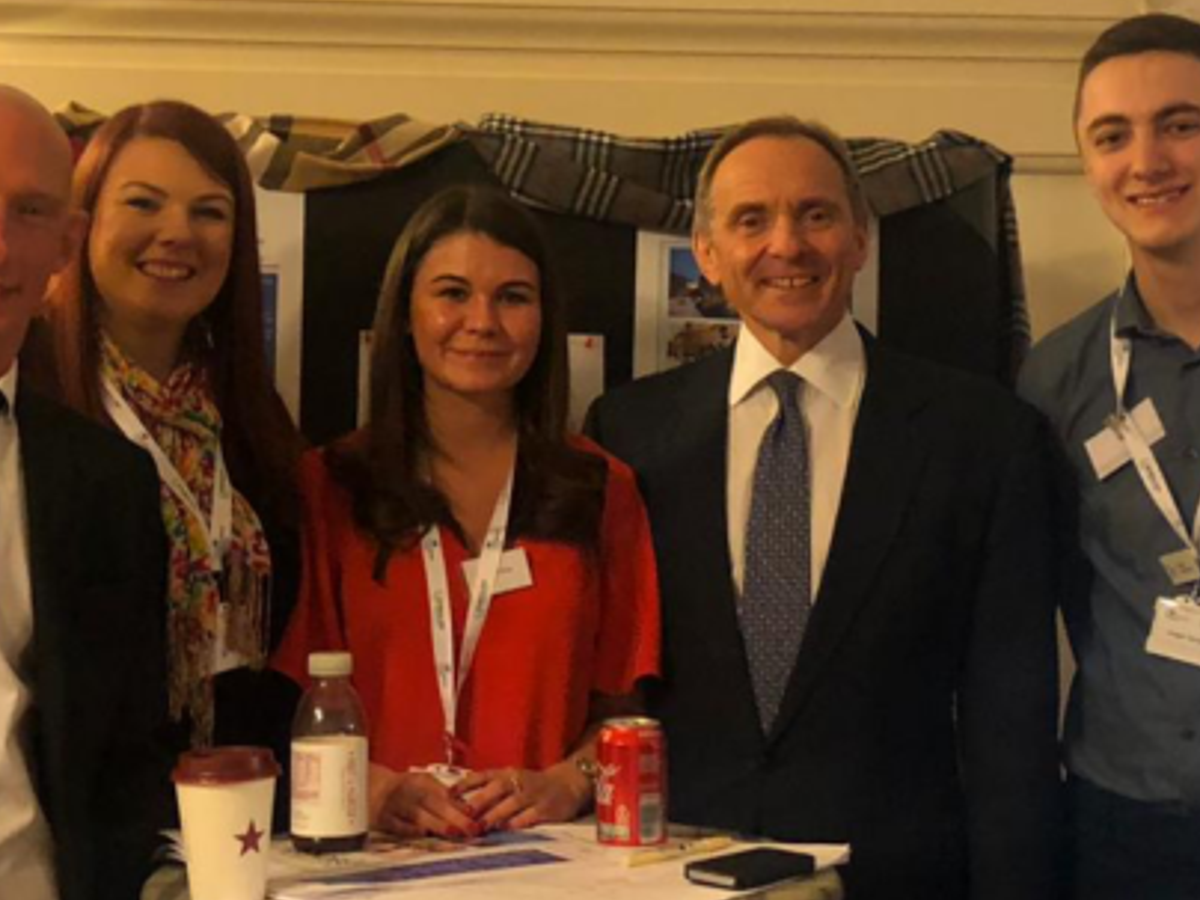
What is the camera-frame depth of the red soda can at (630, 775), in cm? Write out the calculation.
Edge pixels: (630, 716), (630, 848)
Real size across the view ≈ 14.9 cm
Size in the image = 848 - 716 = 132 px
Focal length ≈ 1650 px
Distance = focal length × real size / size in the image = 1650 × 14.9 / 132 = 186.2 cm
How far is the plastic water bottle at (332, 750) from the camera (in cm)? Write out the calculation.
Edge pixels: (329, 651), (329, 853)
Real size across the view ≈ 22.1 cm
Size in the image = 853 - 651 = 202 px
Distance = focal length × real size / size in the image = 1650 × 22.1 / 202 = 180.5 cm
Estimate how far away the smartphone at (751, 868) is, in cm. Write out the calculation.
Edge pixels: (685, 878), (817, 859)
Real size across the view ≈ 13.9 cm
Size in the image = √((817 - 685)² + (878 - 859)²) = 133 px
Distance = focal length × real size / size in the image = 1650 × 13.9 / 133 = 172.4 cm
